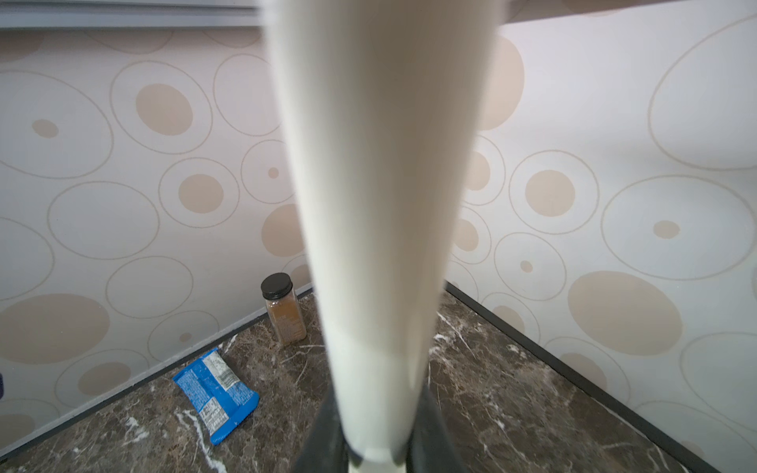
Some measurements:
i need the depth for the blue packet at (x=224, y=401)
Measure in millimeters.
Its depth is about 348 millimeters.
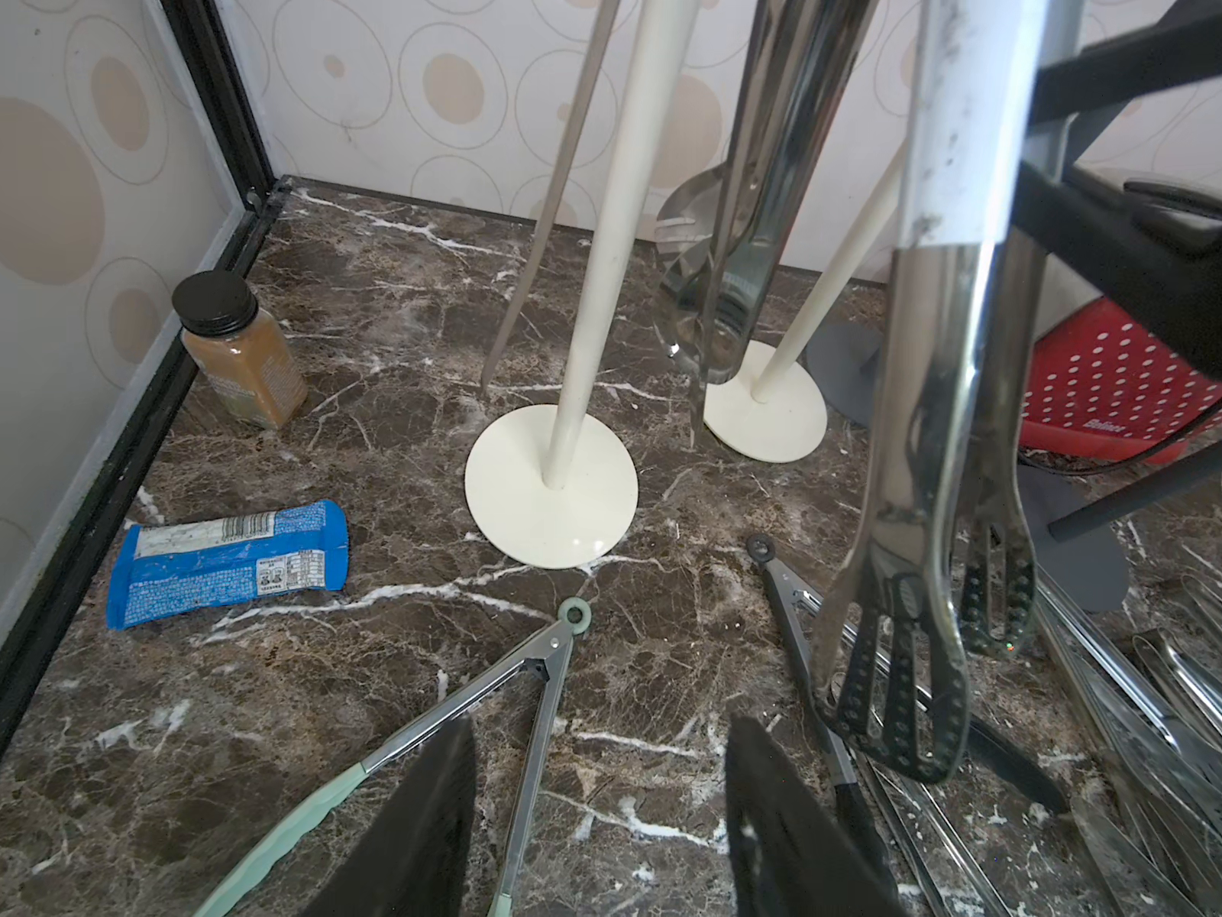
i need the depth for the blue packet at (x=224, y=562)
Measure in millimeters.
Its depth is about 328 millimeters.
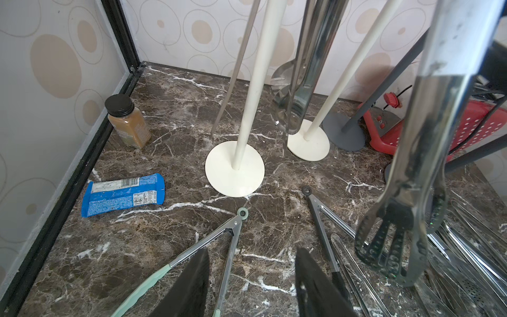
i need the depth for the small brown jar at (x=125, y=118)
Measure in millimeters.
Its depth is about 326 millimeters.
